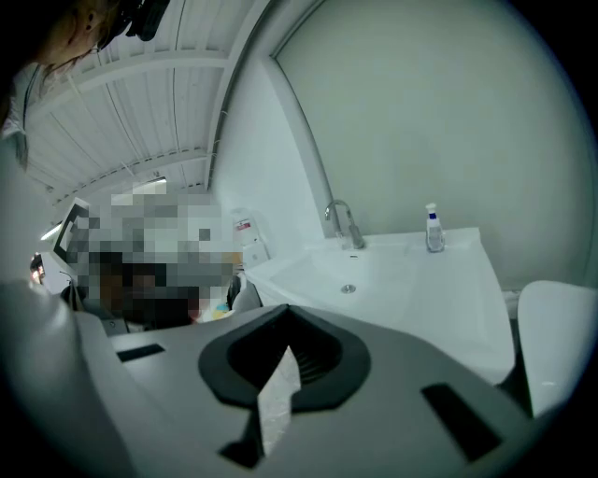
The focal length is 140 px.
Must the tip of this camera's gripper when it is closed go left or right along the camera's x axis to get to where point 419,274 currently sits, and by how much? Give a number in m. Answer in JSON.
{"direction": "right", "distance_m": 0.381}

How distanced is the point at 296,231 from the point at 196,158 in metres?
2.63

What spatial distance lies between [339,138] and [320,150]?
6.48 inches

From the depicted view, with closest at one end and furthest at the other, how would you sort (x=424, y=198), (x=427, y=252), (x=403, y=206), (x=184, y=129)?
(x=427, y=252)
(x=424, y=198)
(x=403, y=206)
(x=184, y=129)

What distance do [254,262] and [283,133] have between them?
4.314 ft

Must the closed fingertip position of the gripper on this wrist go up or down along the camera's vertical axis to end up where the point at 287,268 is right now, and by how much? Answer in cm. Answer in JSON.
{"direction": "down", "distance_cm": 11.3}

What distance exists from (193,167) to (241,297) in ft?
10.46

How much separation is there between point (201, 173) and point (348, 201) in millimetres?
3876

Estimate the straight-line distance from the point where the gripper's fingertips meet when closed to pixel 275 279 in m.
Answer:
0.58

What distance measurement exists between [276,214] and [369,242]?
34.50 inches

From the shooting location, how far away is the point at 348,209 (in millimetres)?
620

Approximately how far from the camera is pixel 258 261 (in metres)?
1.62

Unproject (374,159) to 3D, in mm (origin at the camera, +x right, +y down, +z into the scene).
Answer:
(417, -413, 639)

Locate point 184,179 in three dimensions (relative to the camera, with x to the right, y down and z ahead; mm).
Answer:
(-2882, -1486, 2973)

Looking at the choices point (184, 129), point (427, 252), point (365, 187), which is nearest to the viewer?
point (427, 252)

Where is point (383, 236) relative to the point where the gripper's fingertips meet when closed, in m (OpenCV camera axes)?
(0.413, -0.054, 0.486)

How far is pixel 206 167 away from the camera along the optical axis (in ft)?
8.96

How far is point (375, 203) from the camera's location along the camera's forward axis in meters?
0.72

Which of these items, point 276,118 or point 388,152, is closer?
point 388,152

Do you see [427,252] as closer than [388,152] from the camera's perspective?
Yes

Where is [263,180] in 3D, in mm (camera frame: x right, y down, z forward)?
(-312, -540, 1286)

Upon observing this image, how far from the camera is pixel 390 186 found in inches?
24.80

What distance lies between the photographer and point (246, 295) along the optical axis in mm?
1402

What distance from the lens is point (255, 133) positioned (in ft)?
3.70

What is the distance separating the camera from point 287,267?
2.412 ft

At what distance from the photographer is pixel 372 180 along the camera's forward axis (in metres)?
0.69

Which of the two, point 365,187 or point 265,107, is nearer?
point 365,187
